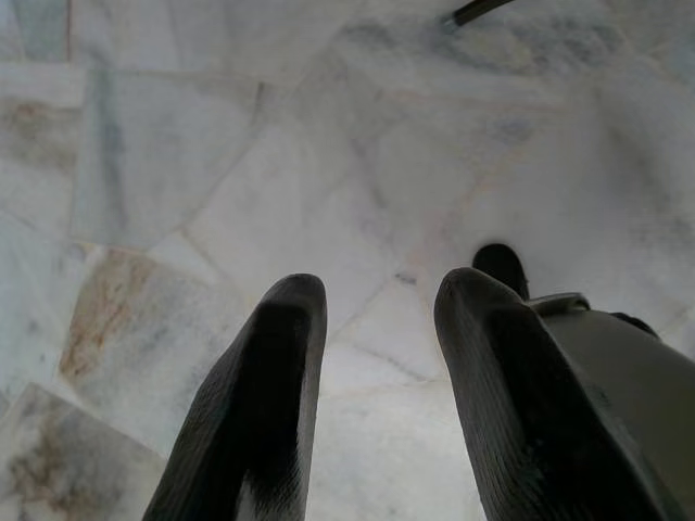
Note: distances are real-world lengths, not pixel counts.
The distance of the point at column 22, row 405 from the point at column 368, row 42 is about 935 mm.
The distance between the camera and the point at column 22, row 405 comes out to 865 mm.
The camera depth at the point at column 209, row 246 is 745 mm.
Straight-line distance, the point at column 207, row 92 to the point at column 641, row 231: 696 mm.
The camera sees the point at column 496, row 136 at a depth of 627 mm.
